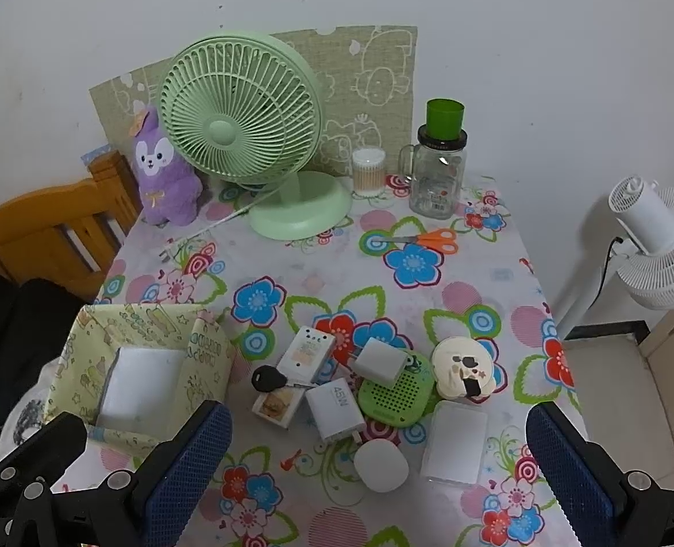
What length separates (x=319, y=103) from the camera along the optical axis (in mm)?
361

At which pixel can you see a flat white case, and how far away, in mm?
[455,450], 290 mm

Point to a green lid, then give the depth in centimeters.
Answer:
(445, 120), 43.3 centimeters

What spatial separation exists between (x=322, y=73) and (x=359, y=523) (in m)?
0.62

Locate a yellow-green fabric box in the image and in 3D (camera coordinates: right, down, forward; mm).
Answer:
(152, 318), at (-215, 48, 369)

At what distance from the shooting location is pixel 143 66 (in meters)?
0.48

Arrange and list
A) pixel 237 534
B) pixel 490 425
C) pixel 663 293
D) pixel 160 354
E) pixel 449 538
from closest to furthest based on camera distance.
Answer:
pixel 449 538 < pixel 237 534 < pixel 490 425 < pixel 160 354 < pixel 663 293

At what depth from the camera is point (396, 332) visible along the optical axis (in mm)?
421

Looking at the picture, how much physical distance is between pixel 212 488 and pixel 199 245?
15.30 inches

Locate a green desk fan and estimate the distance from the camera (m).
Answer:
(244,123), 0.362 m

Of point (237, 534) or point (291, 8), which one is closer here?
point (237, 534)

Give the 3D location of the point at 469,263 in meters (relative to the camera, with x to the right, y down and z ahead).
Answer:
(0.190, -0.016, 0.484)

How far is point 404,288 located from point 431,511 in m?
0.28

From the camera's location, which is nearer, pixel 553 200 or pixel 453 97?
pixel 453 97

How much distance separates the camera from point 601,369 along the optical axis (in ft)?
3.40

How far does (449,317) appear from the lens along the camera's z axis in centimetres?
42.7

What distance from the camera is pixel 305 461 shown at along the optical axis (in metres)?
0.33

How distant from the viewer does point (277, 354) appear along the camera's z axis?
41.9cm

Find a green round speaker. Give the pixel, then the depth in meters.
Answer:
(402,393), 0.360 meters

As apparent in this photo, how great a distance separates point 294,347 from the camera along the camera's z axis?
1.314ft

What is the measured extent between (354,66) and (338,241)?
0.29 metres

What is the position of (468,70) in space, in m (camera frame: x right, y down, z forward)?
(0.207, -0.348, 0.494)

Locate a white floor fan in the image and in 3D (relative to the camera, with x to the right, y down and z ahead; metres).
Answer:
(669, 249), at (0.642, -0.066, 0.463)
